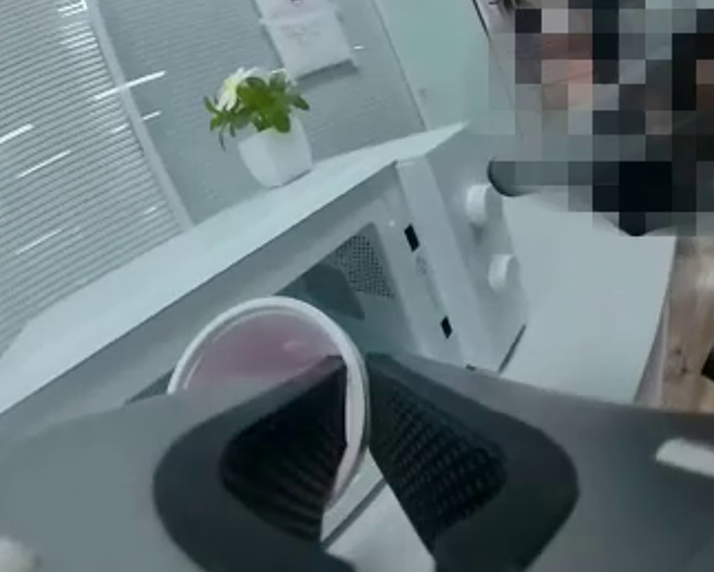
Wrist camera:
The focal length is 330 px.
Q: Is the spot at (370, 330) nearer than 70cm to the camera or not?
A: Yes
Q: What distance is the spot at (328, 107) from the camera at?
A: Maybe 110.2cm.
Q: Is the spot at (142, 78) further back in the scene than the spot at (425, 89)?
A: No
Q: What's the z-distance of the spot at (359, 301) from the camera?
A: 35.6cm, roughly.
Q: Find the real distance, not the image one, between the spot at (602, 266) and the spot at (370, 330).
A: It comes to 32.6cm.
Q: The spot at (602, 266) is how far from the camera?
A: Looks like 39.8cm.
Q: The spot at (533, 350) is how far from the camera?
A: I'd say 35.7cm.
